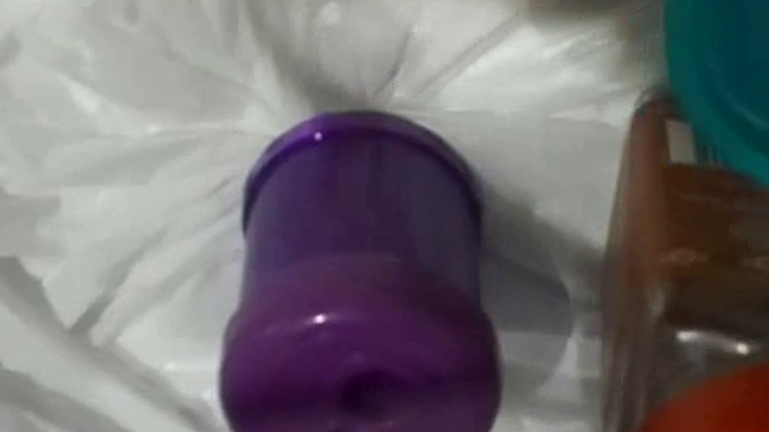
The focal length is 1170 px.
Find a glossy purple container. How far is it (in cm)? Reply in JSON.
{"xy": [363, 364], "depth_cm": 18.3}
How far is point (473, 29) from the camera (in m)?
0.212
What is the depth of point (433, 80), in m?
0.217
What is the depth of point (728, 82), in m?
0.166
